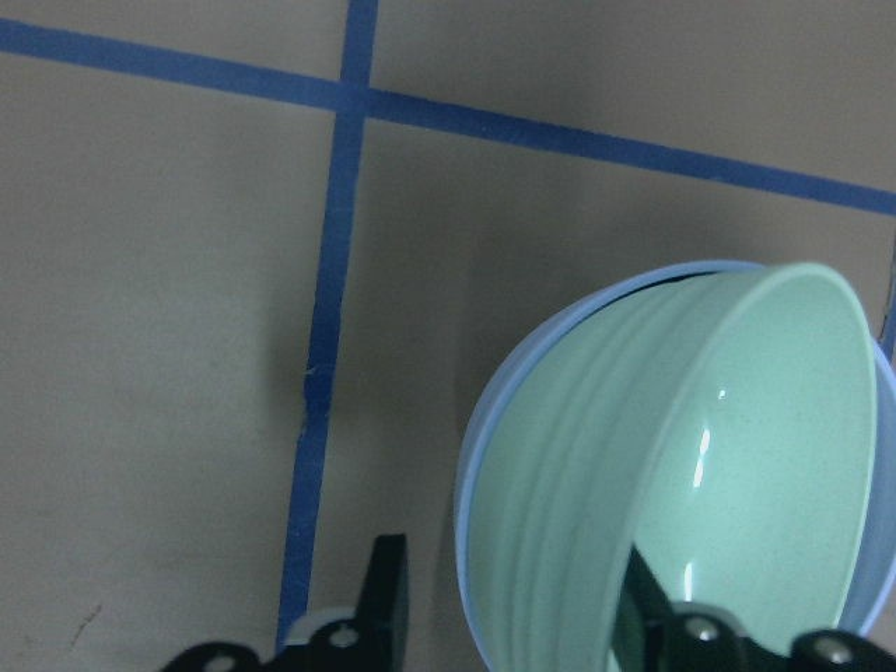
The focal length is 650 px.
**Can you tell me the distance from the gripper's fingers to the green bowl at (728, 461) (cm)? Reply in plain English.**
The distance from the fingertips to the green bowl at (728, 461) is 13 cm.

